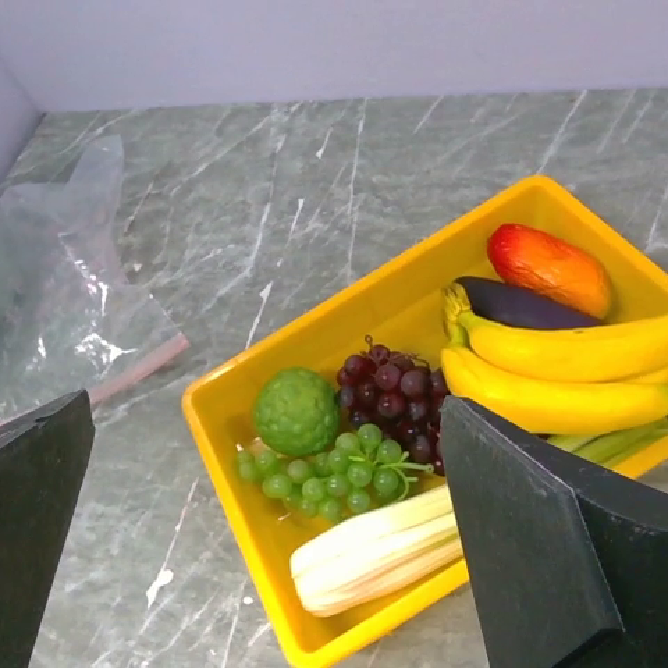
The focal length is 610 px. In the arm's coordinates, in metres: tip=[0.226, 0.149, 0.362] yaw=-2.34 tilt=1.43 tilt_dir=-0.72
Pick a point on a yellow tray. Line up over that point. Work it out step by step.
Yellow tray: at (387, 306)
Going straight down, the gripper lands at: (435, 587)
Error right in the image ≈ -0.019 m
Error up in the image ≈ 0.243 m
Image right, in the arm's axes = (cos(yaw), sin(yaw)) = (cos(-2.34), sin(-2.34)) = (-0.696, -0.718)
Image up, in the arm's axes = (-sin(yaw), cos(yaw)) = (0.718, -0.696)
Move = error right × image right + error up × image up = -0.019 × (-0.696, -0.718) + 0.243 × (0.718, -0.696) = (0.188, -0.155) m
New position = tip + move = (0.226, 0.149) + (0.188, -0.155) = (0.414, -0.006) m
Length of the move = √(0.188² + (-0.155)²) = 0.244 m
Lined up before the move (within 0.02 m)? 0.244 ≥ 0.02, so no
